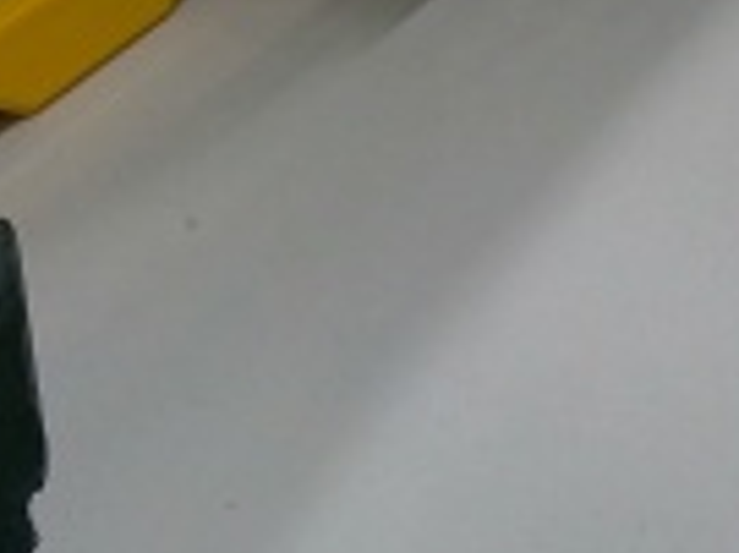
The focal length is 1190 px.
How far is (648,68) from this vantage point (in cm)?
25.4

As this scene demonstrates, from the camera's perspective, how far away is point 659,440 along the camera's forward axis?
0.589ft

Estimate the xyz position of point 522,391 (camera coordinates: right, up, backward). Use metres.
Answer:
(0.026, -0.019, -0.193)

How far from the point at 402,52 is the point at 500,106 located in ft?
0.118

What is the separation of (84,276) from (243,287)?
0.036 m

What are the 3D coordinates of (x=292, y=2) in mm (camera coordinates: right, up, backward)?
(-19, 70, -310)

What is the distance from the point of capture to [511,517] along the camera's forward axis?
175mm

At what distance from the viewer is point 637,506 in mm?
172

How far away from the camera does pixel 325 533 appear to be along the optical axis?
181 millimetres

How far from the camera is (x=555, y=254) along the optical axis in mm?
217

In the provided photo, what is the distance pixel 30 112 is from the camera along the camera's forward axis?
29.4 cm

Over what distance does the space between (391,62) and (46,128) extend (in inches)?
3.29

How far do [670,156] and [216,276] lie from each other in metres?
0.092

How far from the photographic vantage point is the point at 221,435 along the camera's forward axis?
0.201 meters

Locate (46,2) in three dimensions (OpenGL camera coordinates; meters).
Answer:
(-0.075, 0.064, -0.287)

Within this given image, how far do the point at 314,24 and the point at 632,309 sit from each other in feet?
0.435

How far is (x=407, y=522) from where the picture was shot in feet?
0.587

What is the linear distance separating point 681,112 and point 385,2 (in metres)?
0.091
